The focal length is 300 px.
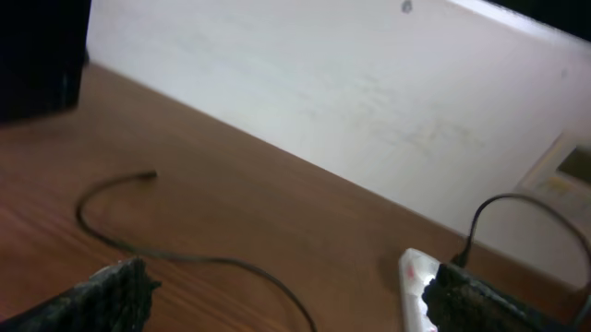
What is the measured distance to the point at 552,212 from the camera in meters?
0.566

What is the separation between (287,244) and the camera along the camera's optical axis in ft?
1.279

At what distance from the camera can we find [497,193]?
57.6 cm

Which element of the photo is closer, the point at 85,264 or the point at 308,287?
the point at 85,264

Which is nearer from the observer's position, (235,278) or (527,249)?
(235,278)

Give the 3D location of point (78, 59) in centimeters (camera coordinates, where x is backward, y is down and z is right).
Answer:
(-27.2, -9.7, -19.6)

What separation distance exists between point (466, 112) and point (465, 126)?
1.08 inches

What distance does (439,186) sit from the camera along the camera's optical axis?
1.961 feet

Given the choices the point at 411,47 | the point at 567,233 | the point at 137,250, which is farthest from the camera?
the point at 567,233

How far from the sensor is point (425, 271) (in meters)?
0.354

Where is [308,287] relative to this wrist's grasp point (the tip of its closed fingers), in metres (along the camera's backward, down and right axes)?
(-0.246, 0.104, 0.018)

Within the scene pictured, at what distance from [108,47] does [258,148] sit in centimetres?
40.5

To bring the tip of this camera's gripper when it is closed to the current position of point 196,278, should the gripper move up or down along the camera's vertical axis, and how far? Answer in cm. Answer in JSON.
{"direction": "down", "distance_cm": 7.8}

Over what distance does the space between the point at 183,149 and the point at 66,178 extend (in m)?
0.176

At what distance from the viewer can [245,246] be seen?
35.8 cm

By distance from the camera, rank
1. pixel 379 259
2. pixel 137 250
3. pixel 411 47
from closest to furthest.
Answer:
pixel 137 250 < pixel 379 259 < pixel 411 47

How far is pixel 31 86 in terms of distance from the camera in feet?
0.865

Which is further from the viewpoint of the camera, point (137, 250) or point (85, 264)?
point (137, 250)

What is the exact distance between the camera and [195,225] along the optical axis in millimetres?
357

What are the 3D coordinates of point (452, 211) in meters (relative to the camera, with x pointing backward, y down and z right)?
(-0.609, 0.095, 0.327)

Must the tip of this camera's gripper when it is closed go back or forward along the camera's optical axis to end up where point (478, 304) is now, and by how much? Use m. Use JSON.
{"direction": "back", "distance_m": 0.023}

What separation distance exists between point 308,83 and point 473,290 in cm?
54.3

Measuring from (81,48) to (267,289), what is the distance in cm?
29.1

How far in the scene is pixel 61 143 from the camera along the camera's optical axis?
39.3 centimetres

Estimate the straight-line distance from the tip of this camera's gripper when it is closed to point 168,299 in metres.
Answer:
0.223

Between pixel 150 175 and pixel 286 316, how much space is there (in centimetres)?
25.6

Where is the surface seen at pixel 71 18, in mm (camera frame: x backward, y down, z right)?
(-236, -117, -176)
